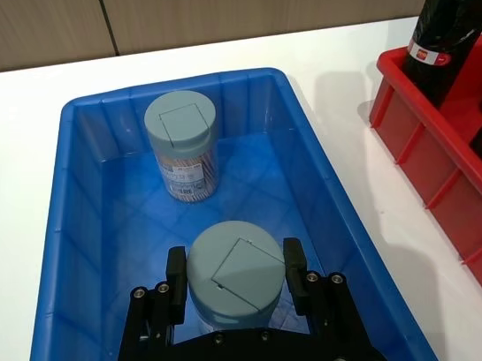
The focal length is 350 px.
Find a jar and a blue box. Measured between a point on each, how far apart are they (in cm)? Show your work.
Jar: pixel (179, 120), depth ≈ 21.8 cm
Blue box: pixel (115, 221), depth ≈ 26.6 cm
Difference across the image ≈ 9.3 cm
Depth difference = 26.6 - 21.8 = 4.8 cm
Distance = √(difference across the image² + depth difference²) = √(9.3² + 4.8²) = 10.5 cm
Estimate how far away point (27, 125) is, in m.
0.34
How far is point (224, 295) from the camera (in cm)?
16.2
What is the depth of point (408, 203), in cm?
28.0
